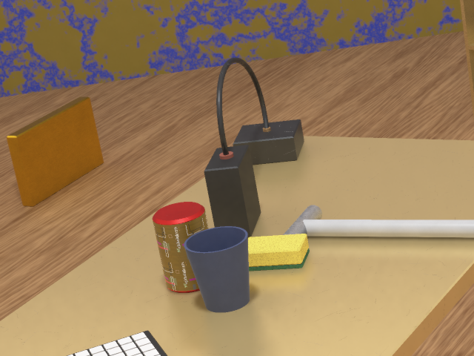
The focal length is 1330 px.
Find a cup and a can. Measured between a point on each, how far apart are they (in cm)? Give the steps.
Cup: pixel (221, 267), depth ≈ 174.0 cm
Can: pixel (172, 241), depth ≈ 182.3 cm
Difference in the image plane ≈ 7.3 cm
Depth difference = 182.3 - 174.0 = 8.3 cm
Distance = sqrt(difference in the image plane^2 + depth difference^2) = sqrt(7.3^2 + 8.3^2) = 11.1 cm
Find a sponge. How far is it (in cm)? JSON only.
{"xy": [278, 252], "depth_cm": 186.3}
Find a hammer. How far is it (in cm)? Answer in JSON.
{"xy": [378, 227], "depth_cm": 190.5}
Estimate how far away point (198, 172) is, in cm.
416.9
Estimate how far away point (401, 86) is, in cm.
465.6
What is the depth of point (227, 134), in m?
4.481
